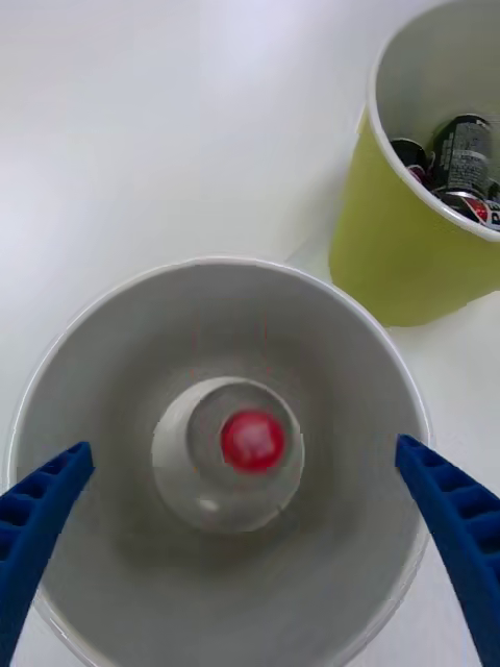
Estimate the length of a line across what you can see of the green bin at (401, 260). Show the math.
Physical span ≈ 26.1 cm
Edges: (414, 20), (414, 324)
Apparent span = 324 - 20 = 304 px
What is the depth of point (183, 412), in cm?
39.7
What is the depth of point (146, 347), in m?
0.290
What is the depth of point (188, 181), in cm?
48.2
